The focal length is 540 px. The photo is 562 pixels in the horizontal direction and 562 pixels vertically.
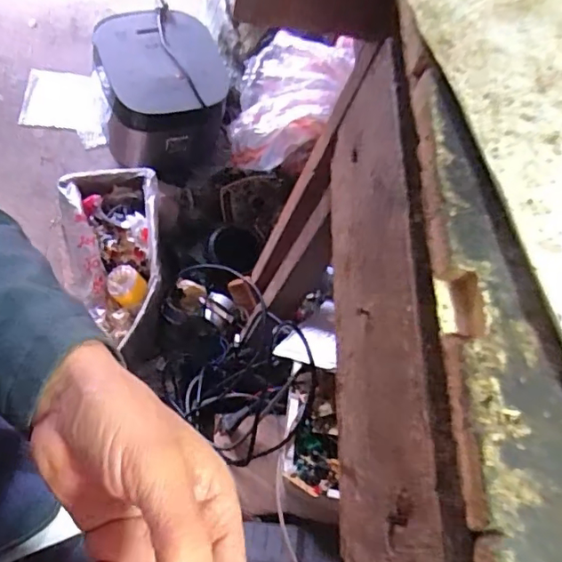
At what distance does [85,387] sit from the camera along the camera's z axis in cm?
23.2

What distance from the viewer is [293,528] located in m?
0.700

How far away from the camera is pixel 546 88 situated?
35.9 centimetres

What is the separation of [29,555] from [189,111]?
2.864ft

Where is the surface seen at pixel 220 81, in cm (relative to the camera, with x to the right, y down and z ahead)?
(-13.3, -40.1, 110.2)

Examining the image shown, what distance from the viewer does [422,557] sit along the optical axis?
300 millimetres

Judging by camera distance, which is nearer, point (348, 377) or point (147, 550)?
point (147, 550)

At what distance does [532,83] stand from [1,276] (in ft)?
1.086

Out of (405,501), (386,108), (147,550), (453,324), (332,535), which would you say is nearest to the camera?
(147,550)

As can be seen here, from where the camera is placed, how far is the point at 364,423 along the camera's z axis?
0.400 m

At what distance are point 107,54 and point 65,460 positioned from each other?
3.537 feet

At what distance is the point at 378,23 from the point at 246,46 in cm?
62.8

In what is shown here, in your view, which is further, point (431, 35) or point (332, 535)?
point (332, 535)

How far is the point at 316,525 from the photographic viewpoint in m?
0.700

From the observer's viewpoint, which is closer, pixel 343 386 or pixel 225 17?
pixel 343 386

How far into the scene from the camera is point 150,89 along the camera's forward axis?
1.062 meters

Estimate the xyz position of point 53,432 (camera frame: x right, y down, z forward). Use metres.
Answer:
(-0.111, 0.074, 0.242)

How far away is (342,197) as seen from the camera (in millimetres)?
514

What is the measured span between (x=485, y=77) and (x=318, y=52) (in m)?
0.863

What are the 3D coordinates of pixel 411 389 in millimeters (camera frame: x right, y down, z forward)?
(74, 67, 342)

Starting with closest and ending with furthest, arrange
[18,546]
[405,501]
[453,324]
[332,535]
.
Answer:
[453,324], [405,501], [18,546], [332,535]

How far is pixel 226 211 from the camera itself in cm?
119.9

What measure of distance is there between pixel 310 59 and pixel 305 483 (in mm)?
839
